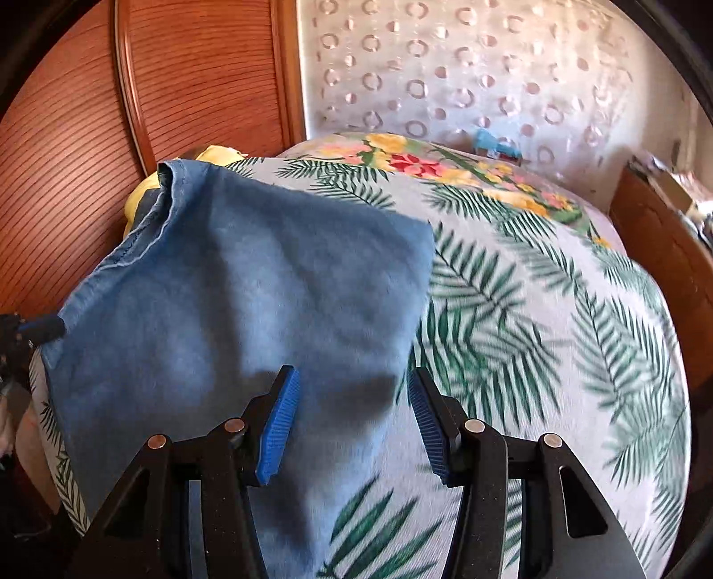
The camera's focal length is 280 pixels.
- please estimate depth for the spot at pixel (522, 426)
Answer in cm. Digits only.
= 14.1
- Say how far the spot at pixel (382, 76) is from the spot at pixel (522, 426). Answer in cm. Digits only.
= 209.7
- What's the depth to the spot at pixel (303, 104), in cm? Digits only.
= 173.9
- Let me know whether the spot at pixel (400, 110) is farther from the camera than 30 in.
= yes
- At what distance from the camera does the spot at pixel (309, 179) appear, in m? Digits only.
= 0.341
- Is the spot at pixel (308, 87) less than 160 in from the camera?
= yes
